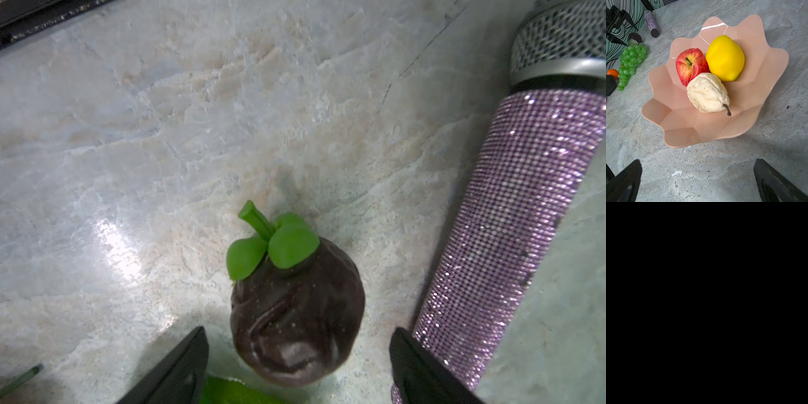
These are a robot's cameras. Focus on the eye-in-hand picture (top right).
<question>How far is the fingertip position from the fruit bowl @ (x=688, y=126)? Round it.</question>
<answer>From the end effector fingertips to the fruit bowl @ (x=688, y=126) it is 10 cm.</answer>
